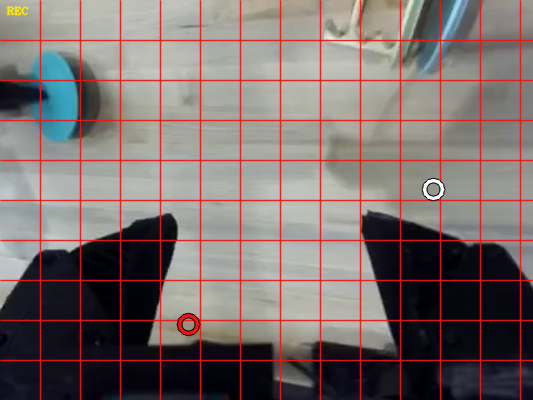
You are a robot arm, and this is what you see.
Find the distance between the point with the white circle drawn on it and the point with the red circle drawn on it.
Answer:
0.366 m
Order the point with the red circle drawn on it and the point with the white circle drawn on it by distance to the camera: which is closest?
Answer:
The point with the white circle drawn on it
